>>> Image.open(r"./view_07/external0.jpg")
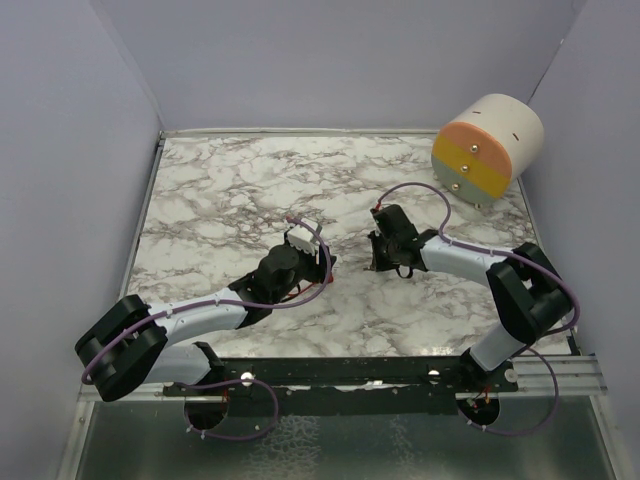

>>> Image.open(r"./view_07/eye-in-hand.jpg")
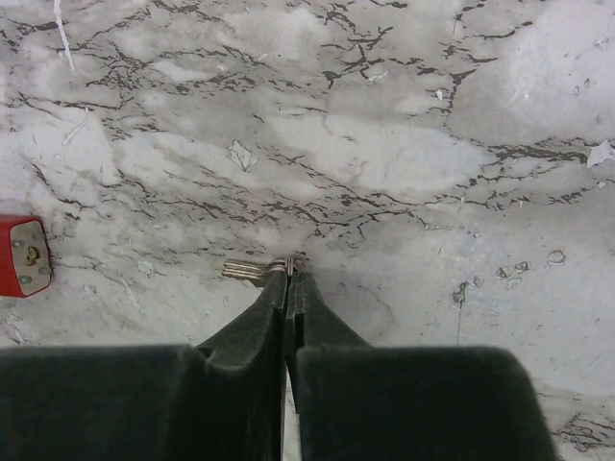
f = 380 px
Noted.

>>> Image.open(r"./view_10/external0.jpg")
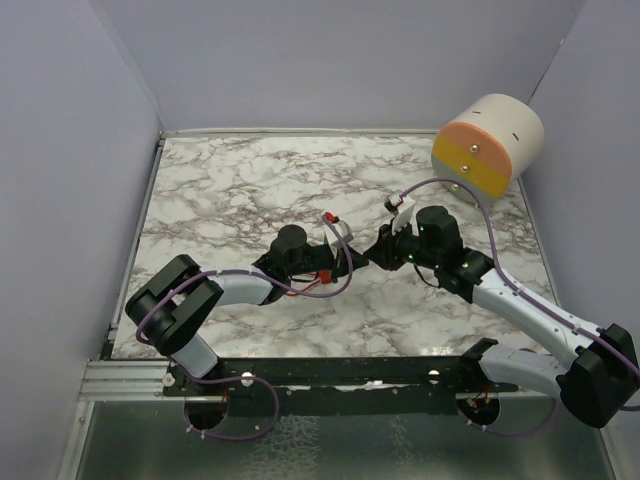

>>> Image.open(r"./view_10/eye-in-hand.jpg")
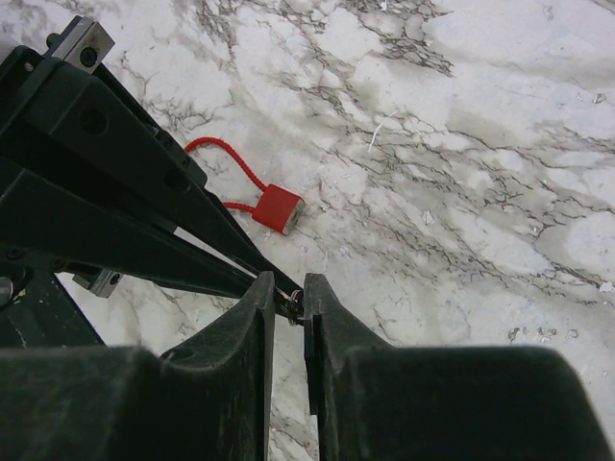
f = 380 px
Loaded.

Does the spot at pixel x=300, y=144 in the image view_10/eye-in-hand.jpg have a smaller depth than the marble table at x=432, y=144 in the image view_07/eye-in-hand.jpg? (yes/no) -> no
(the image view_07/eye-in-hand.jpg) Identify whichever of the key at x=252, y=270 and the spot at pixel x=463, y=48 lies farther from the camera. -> key at x=252, y=270
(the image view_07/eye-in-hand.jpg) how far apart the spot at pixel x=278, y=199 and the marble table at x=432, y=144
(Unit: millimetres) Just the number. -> 59
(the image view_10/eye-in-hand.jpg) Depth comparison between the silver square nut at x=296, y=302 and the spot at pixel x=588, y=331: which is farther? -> spot at pixel x=588, y=331
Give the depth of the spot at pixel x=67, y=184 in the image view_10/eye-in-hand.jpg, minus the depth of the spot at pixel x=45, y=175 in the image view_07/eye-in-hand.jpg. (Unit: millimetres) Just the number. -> -42
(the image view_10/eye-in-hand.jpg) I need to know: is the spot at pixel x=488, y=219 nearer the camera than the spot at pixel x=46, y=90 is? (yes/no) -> no
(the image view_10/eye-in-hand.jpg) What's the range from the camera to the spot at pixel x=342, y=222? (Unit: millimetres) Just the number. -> 304
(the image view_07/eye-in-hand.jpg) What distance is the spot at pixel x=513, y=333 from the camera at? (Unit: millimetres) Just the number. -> 148
